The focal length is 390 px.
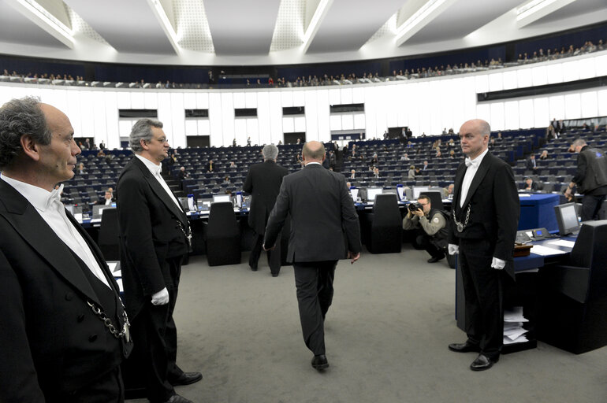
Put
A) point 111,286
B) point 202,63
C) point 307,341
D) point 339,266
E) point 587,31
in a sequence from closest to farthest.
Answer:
point 111,286 → point 307,341 → point 339,266 → point 587,31 → point 202,63

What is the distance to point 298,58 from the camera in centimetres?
2667

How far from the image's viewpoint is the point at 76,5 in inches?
612

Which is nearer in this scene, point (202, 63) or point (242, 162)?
point (242, 162)

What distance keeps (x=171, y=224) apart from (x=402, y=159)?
1566 cm

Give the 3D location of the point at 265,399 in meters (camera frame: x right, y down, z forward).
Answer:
(-0.24, 1.24, 2.43)

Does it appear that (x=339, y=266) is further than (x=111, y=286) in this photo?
Yes

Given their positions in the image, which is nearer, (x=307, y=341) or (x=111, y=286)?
(x=111, y=286)

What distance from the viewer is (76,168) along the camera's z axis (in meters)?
15.1

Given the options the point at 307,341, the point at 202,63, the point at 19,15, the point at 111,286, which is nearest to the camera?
the point at 111,286

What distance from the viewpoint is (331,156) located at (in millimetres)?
18453

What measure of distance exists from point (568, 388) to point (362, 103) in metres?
26.8

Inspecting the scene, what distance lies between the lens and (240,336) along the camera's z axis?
3.43 metres

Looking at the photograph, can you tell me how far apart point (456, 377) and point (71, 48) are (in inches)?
1041

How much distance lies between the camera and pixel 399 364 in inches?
110

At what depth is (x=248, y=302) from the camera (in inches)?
170

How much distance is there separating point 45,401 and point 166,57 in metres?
27.4

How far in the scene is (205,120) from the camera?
27.1 m

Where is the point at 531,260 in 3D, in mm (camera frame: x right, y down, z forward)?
(1644, 423, 2814)

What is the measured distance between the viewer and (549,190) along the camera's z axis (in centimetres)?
881

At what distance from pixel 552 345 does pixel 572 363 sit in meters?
0.30

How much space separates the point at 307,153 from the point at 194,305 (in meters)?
2.34

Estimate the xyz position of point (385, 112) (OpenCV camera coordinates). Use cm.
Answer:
(582, -627, 2761)
